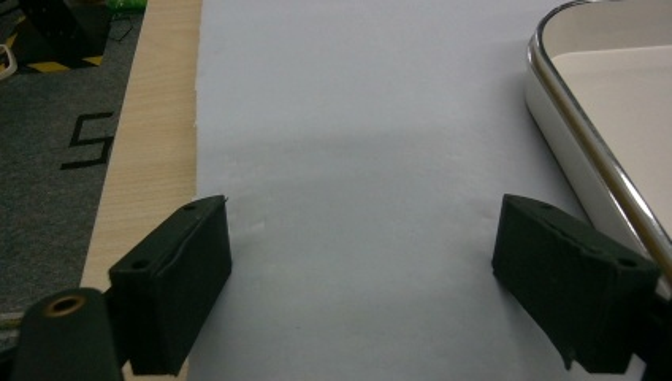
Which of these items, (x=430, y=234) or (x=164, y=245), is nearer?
(x=164, y=245)

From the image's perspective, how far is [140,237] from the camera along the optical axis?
0.129 metres

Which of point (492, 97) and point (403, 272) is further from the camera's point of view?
point (492, 97)

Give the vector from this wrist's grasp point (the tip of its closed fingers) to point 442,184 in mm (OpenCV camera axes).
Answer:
(28, -9, 8)

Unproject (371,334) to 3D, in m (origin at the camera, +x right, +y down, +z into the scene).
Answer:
(0.010, 0.040, 0.096)

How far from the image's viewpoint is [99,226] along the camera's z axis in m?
0.131

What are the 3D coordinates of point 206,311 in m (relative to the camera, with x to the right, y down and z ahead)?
(-0.030, 0.028, 0.078)

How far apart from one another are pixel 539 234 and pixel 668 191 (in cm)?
7.8

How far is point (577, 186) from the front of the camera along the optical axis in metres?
0.113

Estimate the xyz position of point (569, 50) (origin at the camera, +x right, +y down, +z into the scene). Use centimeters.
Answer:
(9.7, -5.8, 14.2)

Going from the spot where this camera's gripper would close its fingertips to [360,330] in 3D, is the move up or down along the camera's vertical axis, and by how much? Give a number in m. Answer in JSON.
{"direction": "down", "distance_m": 0.032}

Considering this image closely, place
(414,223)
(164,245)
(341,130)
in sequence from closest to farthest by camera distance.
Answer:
1. (164,245)
2. (414,223)
3. (341,130)

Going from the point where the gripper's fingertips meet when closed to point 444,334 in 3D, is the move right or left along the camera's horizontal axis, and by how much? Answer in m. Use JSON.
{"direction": "right", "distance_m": 0.021}

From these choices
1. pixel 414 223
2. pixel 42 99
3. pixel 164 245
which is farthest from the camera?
pixel 42 99

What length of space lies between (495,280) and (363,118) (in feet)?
0.247

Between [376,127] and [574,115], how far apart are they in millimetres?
65

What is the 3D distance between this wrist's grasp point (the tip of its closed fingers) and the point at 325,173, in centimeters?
2.2

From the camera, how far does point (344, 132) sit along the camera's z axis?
134 mm

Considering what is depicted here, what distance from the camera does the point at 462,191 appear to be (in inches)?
4.72

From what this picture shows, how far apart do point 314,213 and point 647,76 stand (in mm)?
149

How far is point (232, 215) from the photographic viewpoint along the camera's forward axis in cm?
11.7

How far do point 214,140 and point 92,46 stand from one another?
1153 mm

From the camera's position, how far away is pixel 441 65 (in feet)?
0.499

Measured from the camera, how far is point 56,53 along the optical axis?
1.006 metres

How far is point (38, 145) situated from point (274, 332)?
110.1 cm

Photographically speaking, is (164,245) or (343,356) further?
(343,356)

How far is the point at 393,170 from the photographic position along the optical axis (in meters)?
0.125
